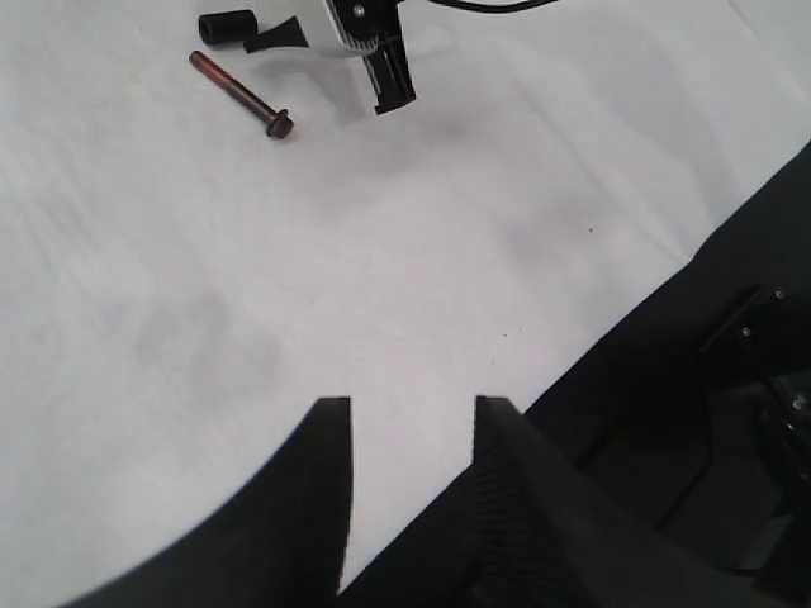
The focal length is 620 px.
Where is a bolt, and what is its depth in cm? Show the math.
Location: (276, 120)
Opposite edges: (202, 53), (288, 132)
Apparent size = sqrt((288 - 202)^2 + (132 - 53)^2) = 117 px
Actual size: about 6.9 cm
Depth = focal length * actual size / apparent size = 620 * 6.9 / 117 = 36.6 cm
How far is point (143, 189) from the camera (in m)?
0.351
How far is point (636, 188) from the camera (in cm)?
54.1
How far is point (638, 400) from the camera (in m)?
0.446
